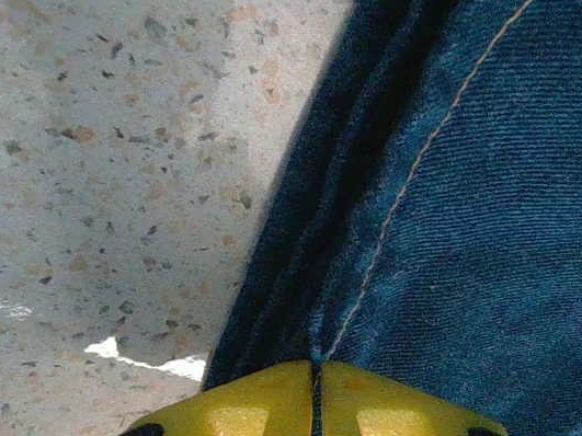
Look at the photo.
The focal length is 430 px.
Q: What's the range from the camera to the spot at pixel [467, 400]? Measure in m. Reply in plain English.
A: About 0.126 meters from the camera.
Q: What's the distance from my viewpoint to the spot at pixel [33, 352]? Measure in m. Reply in plain English.
A: Close to 0.084 meters.
Q: Does the spot at pixel [170, 307] fall at a range of less than 0.038 meters from the camera? Write 1 for yes and 0 for no.
A: 0
